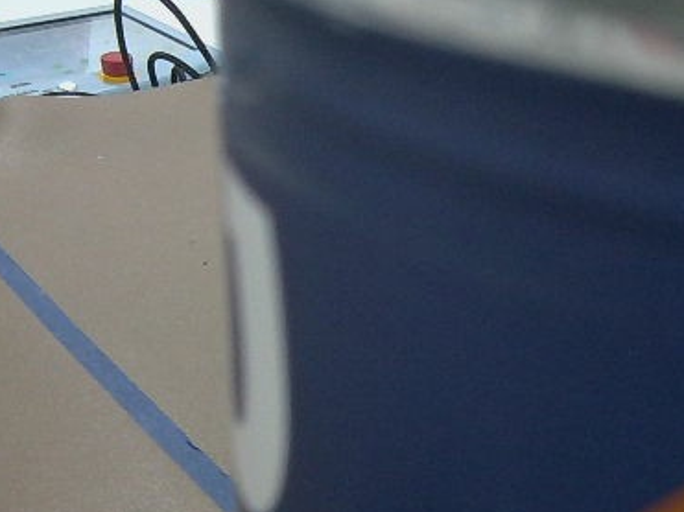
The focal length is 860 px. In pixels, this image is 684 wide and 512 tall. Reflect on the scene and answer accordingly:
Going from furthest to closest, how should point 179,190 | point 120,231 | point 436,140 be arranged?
point 179,190 > point 120,231 > point 436,140

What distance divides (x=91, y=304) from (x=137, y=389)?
62 mm

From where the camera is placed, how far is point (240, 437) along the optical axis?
0.996 ft

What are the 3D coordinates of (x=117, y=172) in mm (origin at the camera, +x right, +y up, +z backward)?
(-124, 46, -486)

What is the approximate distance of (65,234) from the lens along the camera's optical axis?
42.6cm

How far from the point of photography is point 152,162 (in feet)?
1.632

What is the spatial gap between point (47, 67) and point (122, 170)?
15.76 inches

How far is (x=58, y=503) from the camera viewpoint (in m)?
0.282

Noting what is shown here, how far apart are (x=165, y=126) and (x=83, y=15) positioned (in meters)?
0.501

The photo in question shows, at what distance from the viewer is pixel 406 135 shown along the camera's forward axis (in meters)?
0.211

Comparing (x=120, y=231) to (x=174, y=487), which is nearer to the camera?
(x=174, y=487)

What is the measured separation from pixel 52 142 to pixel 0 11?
2.054 feet

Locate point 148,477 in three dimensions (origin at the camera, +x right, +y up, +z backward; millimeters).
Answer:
(-65, -75, -293)

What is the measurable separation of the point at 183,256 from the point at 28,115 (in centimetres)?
19.1

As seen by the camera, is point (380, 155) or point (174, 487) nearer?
point (380, 155)

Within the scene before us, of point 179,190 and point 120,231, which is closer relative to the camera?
point 120,231

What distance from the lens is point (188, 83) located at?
1.993 ft

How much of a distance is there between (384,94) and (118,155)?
12.42 inches

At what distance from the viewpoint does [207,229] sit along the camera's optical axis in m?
0.438

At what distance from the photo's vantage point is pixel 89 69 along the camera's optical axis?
83.4 centimetres

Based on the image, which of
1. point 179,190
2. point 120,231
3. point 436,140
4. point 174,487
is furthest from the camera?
point 179,190

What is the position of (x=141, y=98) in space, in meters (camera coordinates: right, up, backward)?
(-0.132, 0.104, -0.578)

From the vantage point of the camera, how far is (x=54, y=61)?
84.4 cm
